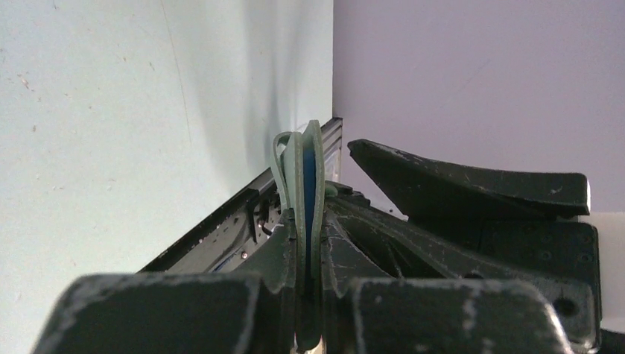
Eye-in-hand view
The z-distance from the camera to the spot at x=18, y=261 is 22.2 centimetres.
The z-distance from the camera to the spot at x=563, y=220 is 15.9 centimetres.
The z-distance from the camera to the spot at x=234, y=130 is 41.8 centimetres.
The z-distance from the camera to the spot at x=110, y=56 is 25.4 centimetres.
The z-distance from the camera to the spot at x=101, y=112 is 25.5 centimetres.
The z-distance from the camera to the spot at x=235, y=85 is 40.4 centimetres.
